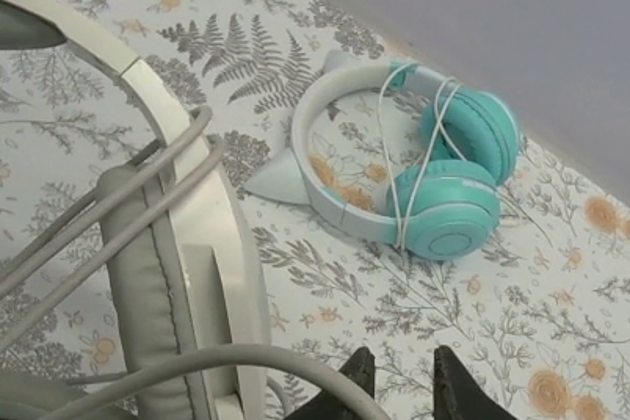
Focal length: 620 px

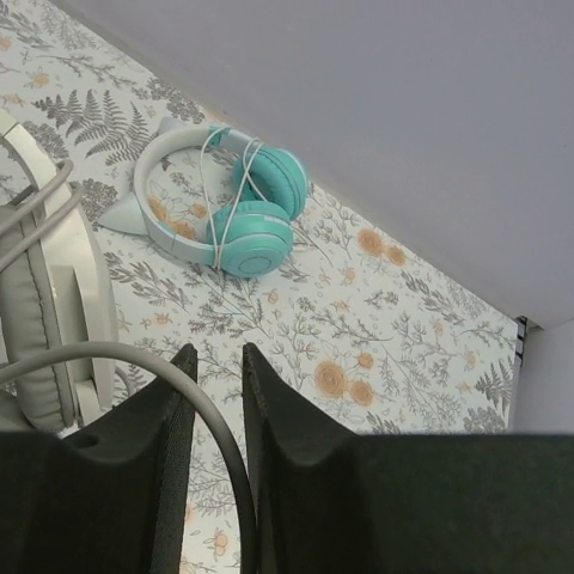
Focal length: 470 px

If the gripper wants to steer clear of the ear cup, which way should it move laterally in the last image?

Right

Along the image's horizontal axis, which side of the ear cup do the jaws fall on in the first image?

Right

